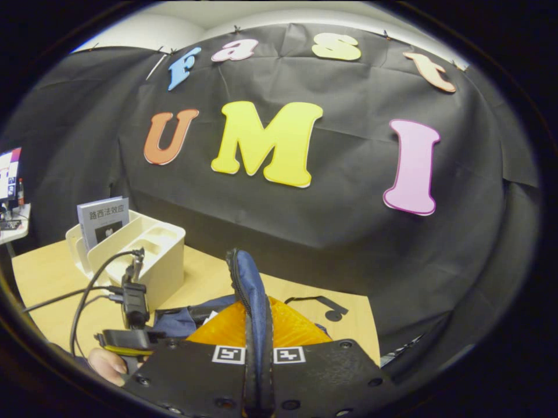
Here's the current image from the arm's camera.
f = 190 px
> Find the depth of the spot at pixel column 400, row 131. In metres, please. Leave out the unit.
0.41
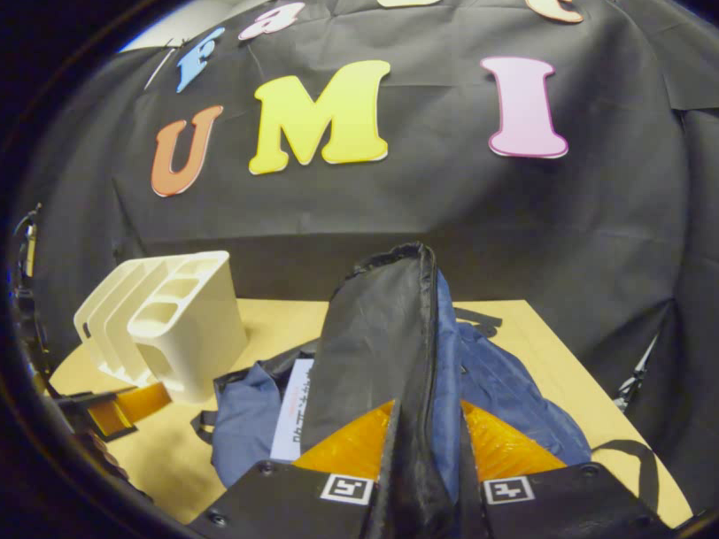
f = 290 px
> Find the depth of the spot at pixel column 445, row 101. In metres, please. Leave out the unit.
0.49
